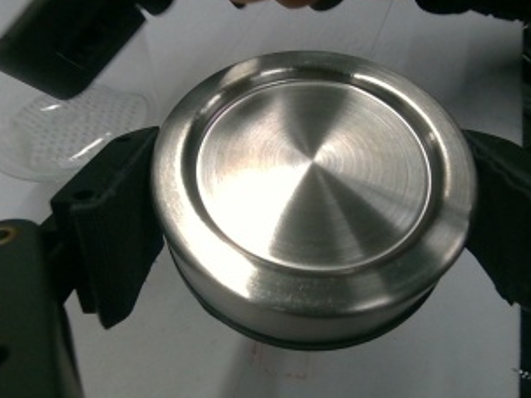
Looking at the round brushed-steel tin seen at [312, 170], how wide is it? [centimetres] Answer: I'd say 6.9 centimetres.
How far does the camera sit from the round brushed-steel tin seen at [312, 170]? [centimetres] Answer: The depth is 8.7 centimetres.
